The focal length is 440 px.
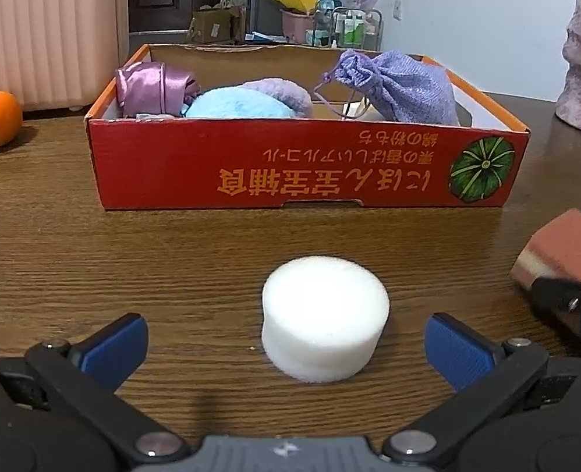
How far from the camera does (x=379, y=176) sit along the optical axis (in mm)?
303

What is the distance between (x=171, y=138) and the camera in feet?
0.867

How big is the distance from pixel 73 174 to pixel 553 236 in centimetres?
36.0

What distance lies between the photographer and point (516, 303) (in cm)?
24.8

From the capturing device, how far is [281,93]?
1.194 ft

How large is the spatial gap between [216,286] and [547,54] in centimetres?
103.5

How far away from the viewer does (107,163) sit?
26.9 cm

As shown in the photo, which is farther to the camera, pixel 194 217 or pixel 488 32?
pixel 488 32

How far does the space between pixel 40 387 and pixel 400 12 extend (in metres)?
1.932

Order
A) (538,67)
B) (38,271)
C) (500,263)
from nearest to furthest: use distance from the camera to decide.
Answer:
1. (38,271)
2. (500,263)
3. (538,67)

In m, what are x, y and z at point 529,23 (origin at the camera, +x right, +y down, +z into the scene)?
(0.627, -0.543, 0.911)

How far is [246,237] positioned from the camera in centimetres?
28.4

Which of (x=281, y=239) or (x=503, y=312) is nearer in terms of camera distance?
(x=503, y=312)

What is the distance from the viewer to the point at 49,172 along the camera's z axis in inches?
13.04

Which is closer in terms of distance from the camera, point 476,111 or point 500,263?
point 500,263

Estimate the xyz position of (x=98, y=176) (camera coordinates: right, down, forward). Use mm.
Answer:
(-131, -39, 275)

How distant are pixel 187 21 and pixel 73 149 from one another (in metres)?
4.493

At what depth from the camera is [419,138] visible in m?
0.286

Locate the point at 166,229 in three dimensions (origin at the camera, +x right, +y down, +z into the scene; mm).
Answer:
(-83, -4, 284)

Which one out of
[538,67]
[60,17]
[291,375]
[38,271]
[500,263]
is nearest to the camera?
[291,375]

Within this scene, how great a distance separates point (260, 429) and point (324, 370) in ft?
0.128

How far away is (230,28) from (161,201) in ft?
13.257

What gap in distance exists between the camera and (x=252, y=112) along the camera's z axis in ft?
0.999
